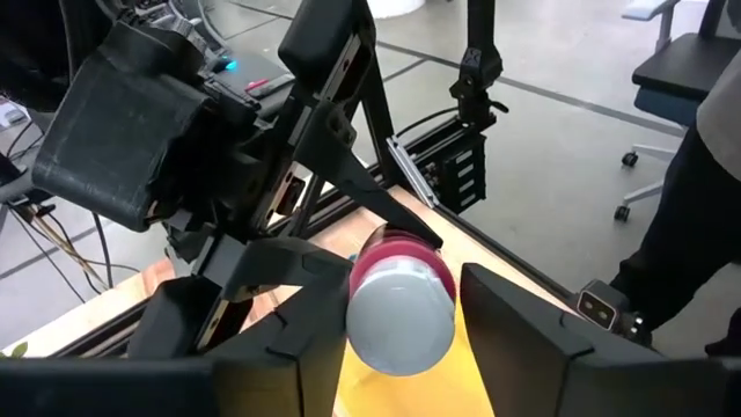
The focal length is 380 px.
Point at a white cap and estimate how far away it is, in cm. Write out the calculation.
Location: (402, 306)
Opposite edges: (400, 256), (400, 374)
Apparent size = 374 - 256 = 118 px
Actual size ≈ 2.9 cm
Depth = focal length · actual size / apparent size = 380 · 2.9 / 118 = 9.3 cm
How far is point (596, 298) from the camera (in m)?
0.441
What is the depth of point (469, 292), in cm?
9.9
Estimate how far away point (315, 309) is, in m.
0.075
